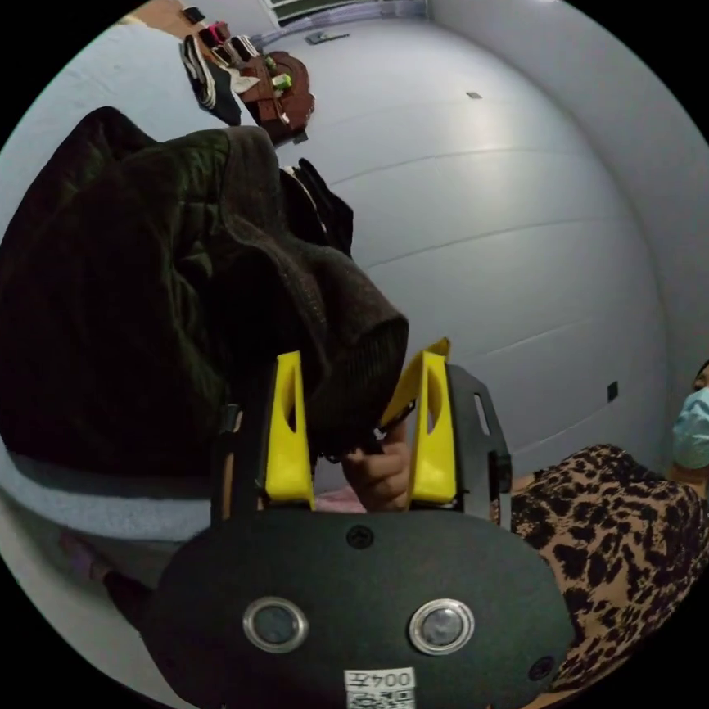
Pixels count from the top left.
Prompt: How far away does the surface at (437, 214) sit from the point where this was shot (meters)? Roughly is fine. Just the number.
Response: 0.99

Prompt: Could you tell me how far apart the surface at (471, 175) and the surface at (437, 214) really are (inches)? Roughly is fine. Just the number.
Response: 14

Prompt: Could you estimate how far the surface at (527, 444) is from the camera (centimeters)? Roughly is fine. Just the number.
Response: 96

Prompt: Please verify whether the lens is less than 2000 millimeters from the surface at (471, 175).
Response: yes

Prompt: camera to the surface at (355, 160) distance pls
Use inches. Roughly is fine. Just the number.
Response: 41

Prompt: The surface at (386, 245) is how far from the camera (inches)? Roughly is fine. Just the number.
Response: 41

